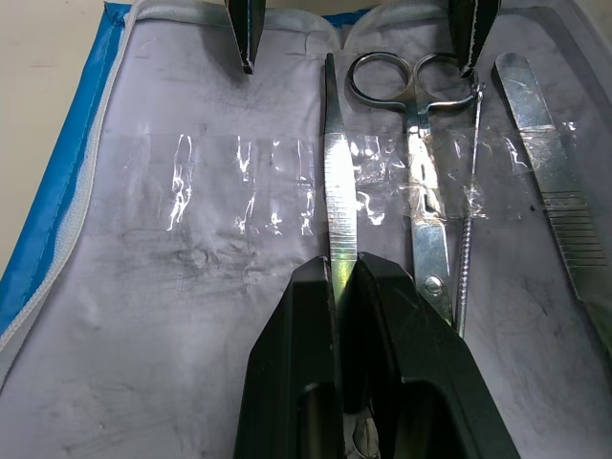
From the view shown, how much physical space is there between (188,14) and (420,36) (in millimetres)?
88

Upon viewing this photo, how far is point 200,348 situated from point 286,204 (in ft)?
0.144

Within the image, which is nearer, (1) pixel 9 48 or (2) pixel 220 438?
(2) pixel 220 438

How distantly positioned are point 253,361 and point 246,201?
0.172ft

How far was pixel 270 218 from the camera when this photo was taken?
0.104 m

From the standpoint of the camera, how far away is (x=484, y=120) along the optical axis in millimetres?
119

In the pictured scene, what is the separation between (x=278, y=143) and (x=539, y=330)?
8.7 centimetres

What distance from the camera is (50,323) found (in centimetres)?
9.5

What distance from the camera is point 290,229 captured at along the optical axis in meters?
0.103

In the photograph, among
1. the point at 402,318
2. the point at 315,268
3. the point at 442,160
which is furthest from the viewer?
the point at 442,160

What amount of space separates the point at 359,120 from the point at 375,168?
0.065 feet

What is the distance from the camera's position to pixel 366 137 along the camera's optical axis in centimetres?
11.7

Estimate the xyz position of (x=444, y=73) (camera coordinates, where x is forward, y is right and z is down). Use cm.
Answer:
(13.0, 4.8, -5.4)

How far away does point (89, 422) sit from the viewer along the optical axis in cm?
8.5

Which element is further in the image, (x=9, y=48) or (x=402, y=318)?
(x=9, y=48)

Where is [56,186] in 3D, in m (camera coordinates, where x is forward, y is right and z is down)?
(0.114, -0.077, -0.013)

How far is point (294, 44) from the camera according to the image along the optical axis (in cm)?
13.7

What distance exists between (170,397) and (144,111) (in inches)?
3.50

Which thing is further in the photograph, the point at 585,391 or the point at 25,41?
the point at 25,41

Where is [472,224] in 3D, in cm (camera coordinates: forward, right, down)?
(10.3, 4.5, -0.1)

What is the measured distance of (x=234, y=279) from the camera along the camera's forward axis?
0.321 feet

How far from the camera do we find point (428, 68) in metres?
0.131

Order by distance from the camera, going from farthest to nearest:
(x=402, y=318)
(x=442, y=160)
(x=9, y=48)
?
1. (x=9, y=48)
2. (x=442, y=160)
3. (x=402, y=318)
